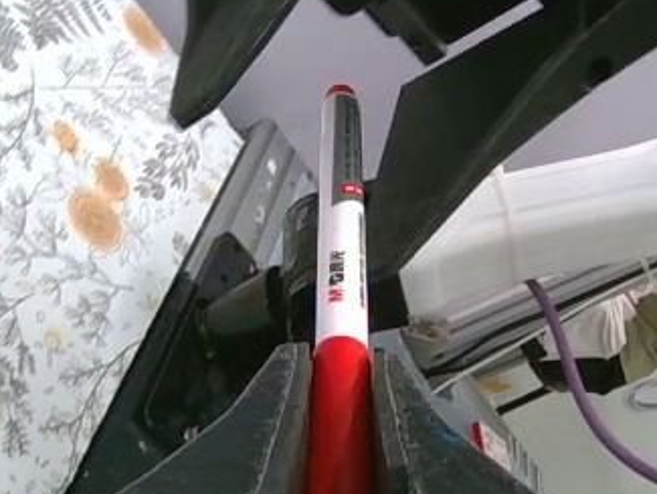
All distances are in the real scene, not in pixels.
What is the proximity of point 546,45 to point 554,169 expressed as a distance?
0.252m

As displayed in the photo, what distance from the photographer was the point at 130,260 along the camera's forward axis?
49.0cm

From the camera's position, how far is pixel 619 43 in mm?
199

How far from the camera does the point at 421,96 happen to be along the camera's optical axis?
229 millimetres

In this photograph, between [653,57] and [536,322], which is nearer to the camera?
[653,57]

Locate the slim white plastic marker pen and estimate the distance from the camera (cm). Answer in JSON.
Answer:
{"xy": [332, 284], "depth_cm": 15.7}

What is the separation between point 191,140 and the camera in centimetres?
61.8

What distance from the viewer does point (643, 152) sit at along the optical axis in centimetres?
43.2

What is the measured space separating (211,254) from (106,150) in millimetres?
100

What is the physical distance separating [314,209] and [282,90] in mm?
295

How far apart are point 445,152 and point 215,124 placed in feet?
1.573

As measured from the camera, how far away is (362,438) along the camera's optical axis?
125 mm

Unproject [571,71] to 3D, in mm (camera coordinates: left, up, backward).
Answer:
(-61, 44, -198)

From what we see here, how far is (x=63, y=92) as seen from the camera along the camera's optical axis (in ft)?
1.670

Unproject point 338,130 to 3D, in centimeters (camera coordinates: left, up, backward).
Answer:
(-0.3, 2.9, -20.3)

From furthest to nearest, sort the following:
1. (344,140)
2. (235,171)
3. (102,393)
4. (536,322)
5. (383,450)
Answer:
(536,322)
(235,171)
(102,393)
(344,140)
(383,450)

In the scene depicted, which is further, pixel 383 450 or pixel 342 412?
pixel 342 412

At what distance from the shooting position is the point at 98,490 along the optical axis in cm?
39.0
